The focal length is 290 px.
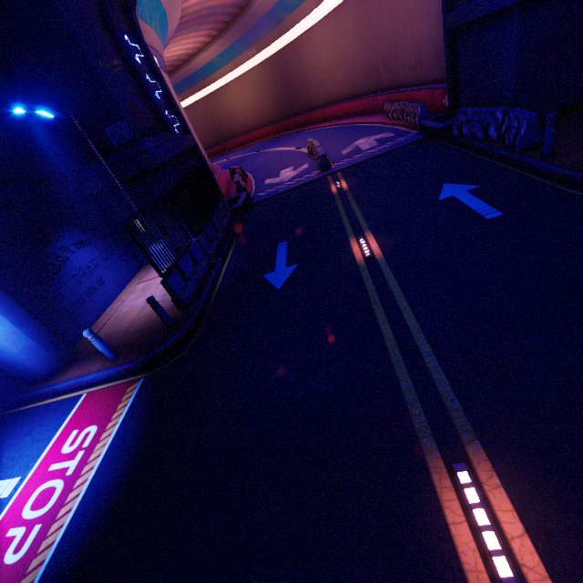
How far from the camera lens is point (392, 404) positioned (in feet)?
14.1

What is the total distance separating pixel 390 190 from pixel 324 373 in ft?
26.0

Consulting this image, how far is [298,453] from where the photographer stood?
4223 millimetres

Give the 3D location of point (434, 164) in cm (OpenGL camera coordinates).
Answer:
(535, 477, -1094)

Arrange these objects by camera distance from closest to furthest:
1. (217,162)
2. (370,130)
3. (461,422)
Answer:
(461,422), (370,130), (217,162)

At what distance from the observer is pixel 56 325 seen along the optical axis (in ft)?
29.6

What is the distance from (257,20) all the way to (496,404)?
38.1m

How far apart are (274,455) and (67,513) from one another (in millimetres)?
3717

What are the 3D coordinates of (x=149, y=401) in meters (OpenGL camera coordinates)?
(-3.06, -2.37, -6.29)

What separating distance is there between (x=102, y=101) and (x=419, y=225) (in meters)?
11.6

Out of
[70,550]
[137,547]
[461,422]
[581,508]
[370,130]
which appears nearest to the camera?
[581,508]

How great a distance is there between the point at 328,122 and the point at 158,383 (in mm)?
30592

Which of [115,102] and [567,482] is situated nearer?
[567,482]

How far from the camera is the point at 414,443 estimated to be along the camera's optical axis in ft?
12.4

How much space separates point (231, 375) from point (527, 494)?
4.74m

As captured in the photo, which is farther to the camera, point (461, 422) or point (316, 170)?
point (316, 170)

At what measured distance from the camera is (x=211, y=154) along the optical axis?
4756 centimetres

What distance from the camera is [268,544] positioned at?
3490mm

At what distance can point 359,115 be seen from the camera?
84.5 feet

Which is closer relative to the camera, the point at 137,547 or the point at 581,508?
the point at 581,508

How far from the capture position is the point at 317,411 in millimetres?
4641

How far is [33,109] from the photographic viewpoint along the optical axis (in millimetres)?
8125

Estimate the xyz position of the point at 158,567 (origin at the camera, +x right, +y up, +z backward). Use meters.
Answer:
(-1.69, -3.53, -3.72)
